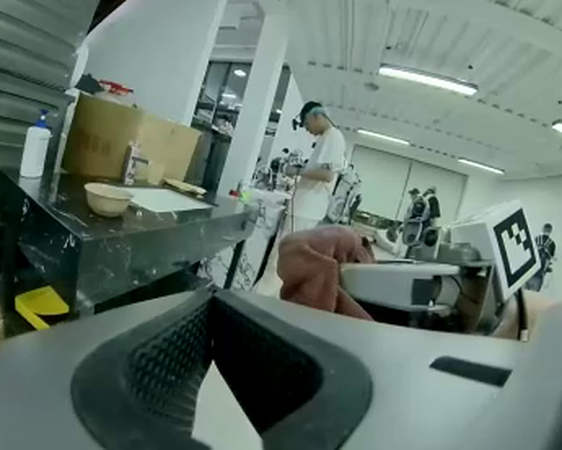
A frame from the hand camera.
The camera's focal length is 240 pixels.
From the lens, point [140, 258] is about 483 mm away.
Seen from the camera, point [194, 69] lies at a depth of 1390 mm.
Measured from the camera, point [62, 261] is 338 mm away.
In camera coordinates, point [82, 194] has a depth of 502 mm.
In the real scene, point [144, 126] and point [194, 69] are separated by 799 mm, point to point.
